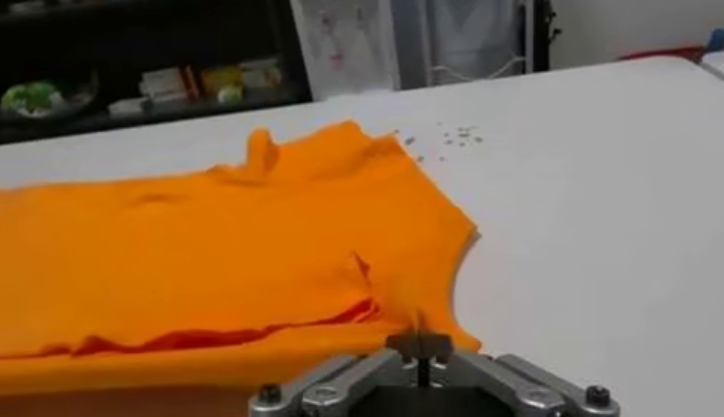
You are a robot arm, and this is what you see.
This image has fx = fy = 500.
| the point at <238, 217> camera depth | 437 mm. |
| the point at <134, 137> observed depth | 665 mm. |
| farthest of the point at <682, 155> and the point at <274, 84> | The point at <274, 84>. |
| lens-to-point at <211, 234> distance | 421 mm. |
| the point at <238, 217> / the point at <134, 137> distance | 313 mm. |
